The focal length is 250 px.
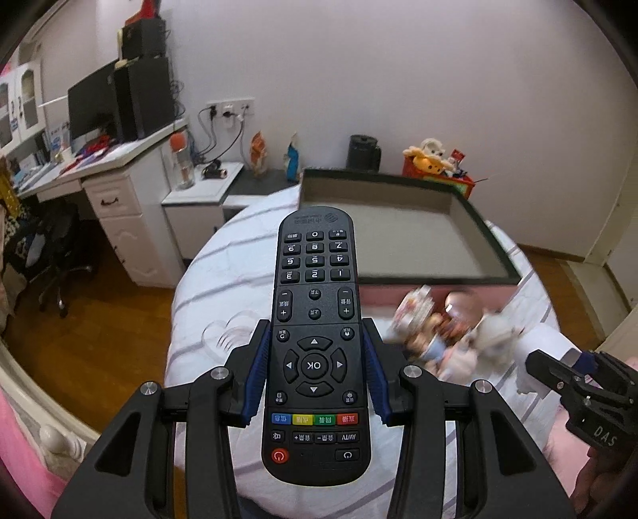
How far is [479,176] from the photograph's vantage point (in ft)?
3.789

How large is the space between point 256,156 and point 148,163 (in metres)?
0.505

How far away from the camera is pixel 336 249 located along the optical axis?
133 mm

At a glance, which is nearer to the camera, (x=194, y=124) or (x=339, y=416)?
(x=339, y=416)

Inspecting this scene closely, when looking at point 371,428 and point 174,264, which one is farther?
point 174,264

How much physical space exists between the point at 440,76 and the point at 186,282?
1316mm

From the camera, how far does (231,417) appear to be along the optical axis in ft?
0.205

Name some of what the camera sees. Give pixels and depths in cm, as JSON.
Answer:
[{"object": "pink box", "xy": [403, 235], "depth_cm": 35.1}, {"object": "round table", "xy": [207, 279], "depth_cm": 27.4}, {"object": "black remote", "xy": [315, 343], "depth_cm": 10.5}, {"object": "white desk", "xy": [119, 187], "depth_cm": 69.1}]

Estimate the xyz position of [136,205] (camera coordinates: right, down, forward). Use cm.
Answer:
(-69.0, -22.5, 76.3)

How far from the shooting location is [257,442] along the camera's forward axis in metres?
0.156

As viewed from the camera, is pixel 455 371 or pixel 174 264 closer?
pixel 455 371

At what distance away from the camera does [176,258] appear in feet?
3.647

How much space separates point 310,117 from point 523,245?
6.224 feet

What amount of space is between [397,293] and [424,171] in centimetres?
91.4

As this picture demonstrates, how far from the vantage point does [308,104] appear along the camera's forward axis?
98.6cm

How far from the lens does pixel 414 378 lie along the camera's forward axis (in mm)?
71

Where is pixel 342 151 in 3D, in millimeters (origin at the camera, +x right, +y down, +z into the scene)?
(146, -560, 1145)

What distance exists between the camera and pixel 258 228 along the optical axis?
348 mm
